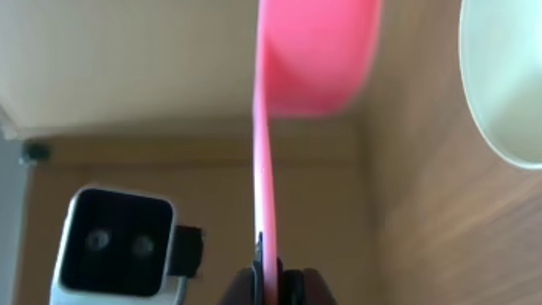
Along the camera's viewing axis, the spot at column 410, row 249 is 0.84 m out.
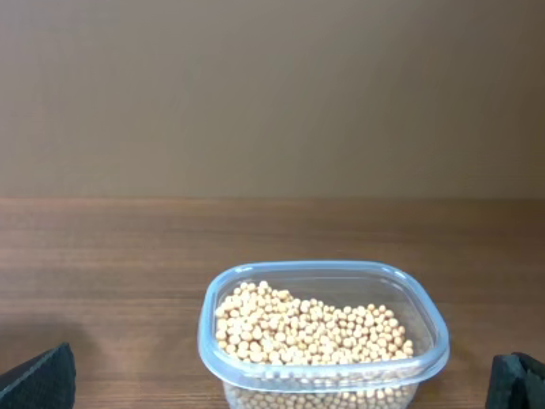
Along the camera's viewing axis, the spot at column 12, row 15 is 0.52 m out.
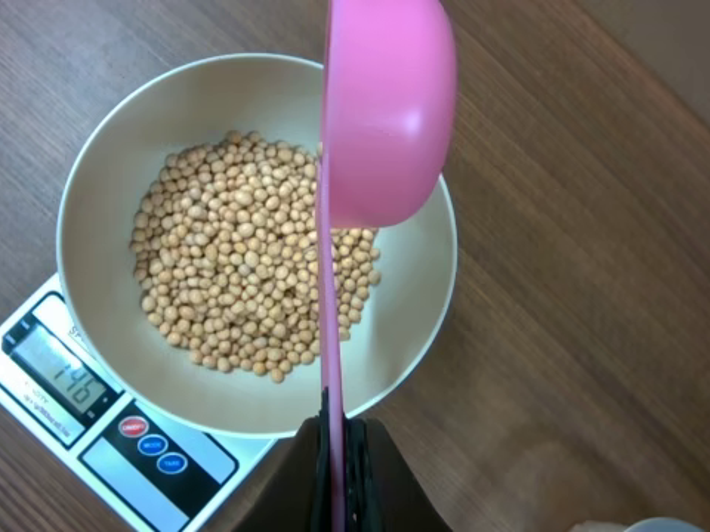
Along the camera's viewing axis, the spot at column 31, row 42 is 0.30 m out.
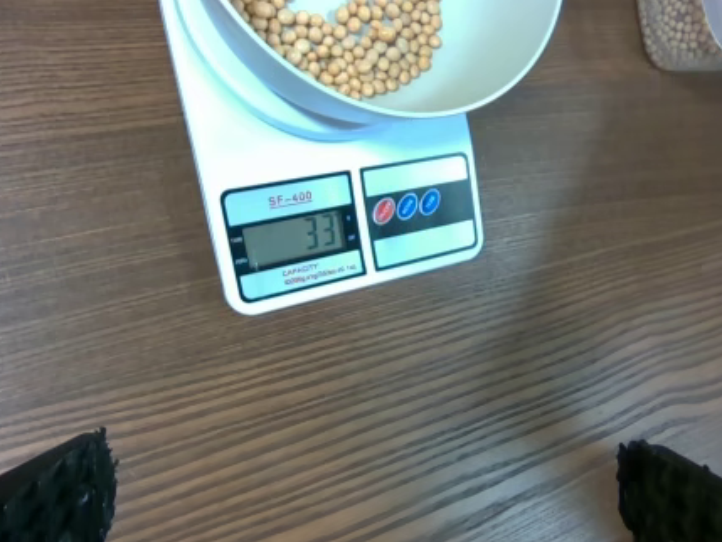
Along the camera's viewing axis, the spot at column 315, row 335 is 0.30 m out.
